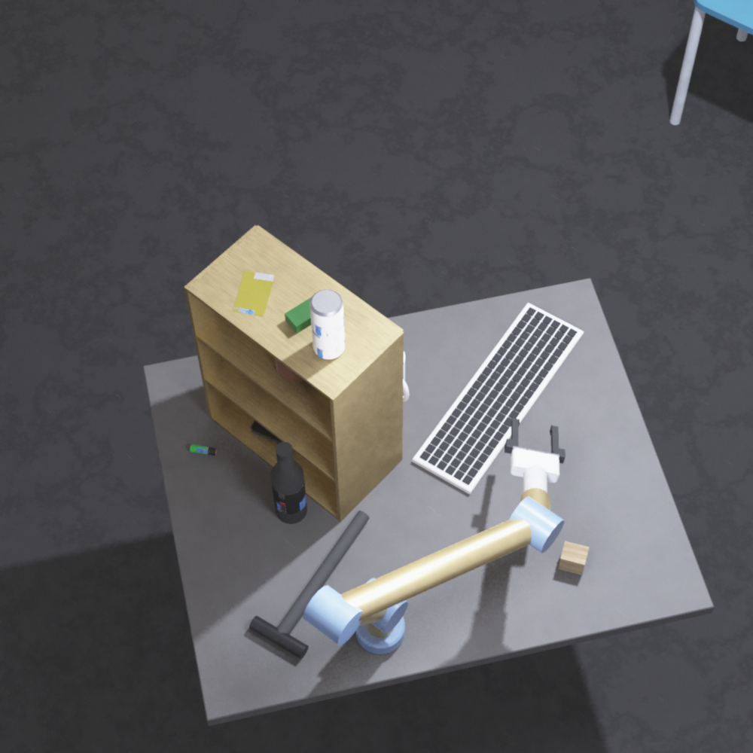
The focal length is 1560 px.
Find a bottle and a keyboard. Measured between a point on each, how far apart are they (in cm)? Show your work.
Bottle: at (288, 486), depth ≈ 280.2 cm
Keyboard: at (498, 397), depth ≈ 304.7 cm
Gap across the image ≈ 42.4 cm
Depth gap = 304.7 − 280.2 = 24.5 cm
Distance = √(gap across the image² + depth gap²) = √(42.4² + 24.5²) = 49.0 cm
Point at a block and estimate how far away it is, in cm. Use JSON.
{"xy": [573, 558], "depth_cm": 283.3}
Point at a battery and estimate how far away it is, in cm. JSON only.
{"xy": [203, 449], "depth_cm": 299.4}
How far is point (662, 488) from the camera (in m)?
2.957
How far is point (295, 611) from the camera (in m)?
2.802
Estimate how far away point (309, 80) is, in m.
4.368
